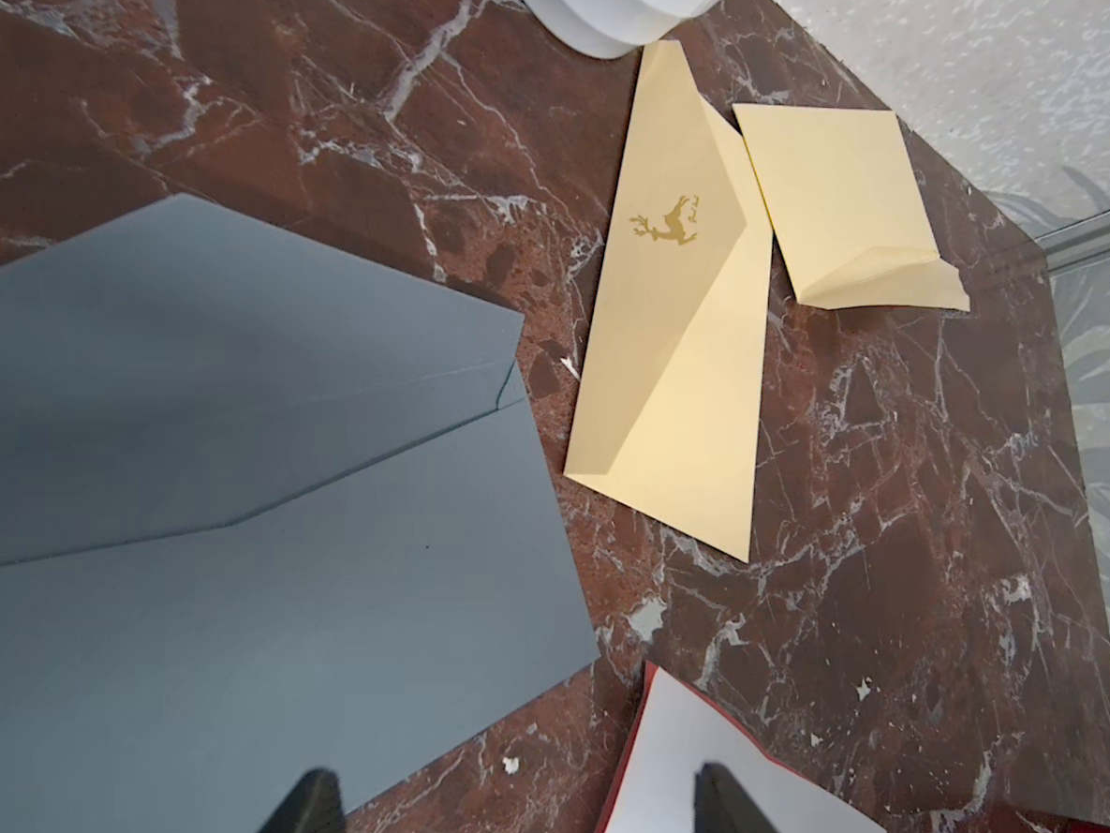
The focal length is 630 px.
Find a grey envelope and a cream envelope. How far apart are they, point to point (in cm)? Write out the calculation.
Grey envelope: at (115, 542), depth ~ 15.6 cm
Cream envelope: at (652, 312), depth ~ 25.6 cm
Gap in the image plane ~ 17.0 cm
Depth gap = 25.6 - 15.6 = 10.0 cm
Straight-line distance = sqrt(gap in the image plane**2 + depth gap**2) = sqrt(17.0**2 + 10.0**2) = 19.7 cm
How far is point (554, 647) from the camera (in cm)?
22.4
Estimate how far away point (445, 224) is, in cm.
23.2
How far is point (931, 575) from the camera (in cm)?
39.0
